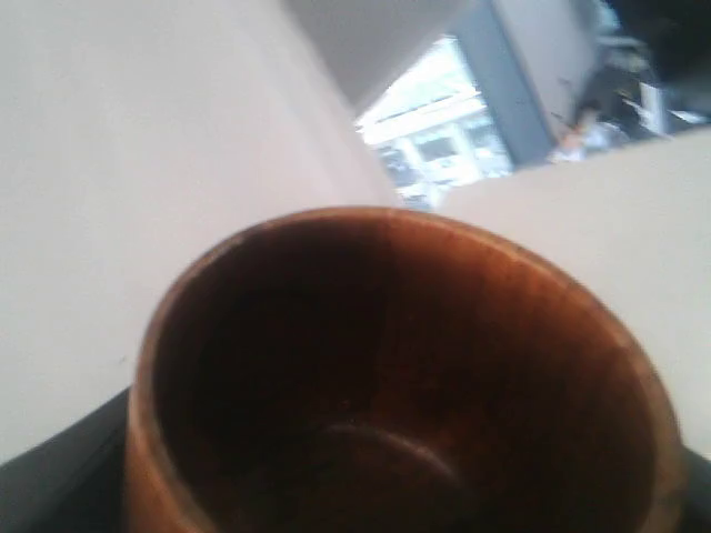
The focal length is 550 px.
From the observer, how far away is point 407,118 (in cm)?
241.4

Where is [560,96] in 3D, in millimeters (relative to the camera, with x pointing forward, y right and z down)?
(2383, 894, -634)

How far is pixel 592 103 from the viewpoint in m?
2.278

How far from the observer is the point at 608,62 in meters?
2.316

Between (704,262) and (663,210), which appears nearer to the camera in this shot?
(704,262)

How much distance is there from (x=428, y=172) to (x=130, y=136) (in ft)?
6.859

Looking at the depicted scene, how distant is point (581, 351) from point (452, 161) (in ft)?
7.979

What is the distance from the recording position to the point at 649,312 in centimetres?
46.5

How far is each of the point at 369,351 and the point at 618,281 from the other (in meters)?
0.468

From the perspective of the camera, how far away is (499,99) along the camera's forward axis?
236.9 centimetres

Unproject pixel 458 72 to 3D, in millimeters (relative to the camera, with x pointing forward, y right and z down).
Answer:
(2372, 451, -734)

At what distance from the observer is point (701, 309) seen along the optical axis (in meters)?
0.439

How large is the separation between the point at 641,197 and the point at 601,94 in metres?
1.858

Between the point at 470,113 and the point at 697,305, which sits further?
the point at 470,113

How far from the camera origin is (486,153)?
2.438 m

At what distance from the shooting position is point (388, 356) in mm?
117

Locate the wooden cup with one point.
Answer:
(400, 376)

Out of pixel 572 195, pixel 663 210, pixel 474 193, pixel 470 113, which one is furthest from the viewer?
pixel 470 113
